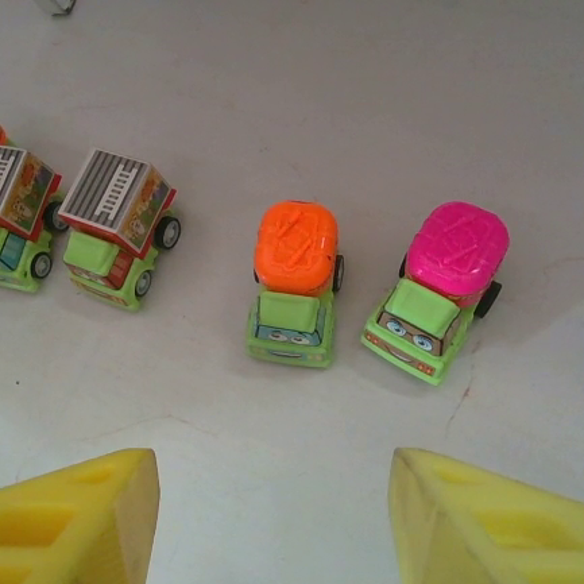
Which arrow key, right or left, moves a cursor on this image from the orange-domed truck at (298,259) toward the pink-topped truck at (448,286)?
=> right
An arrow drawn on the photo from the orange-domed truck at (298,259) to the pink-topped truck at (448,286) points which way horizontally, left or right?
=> right
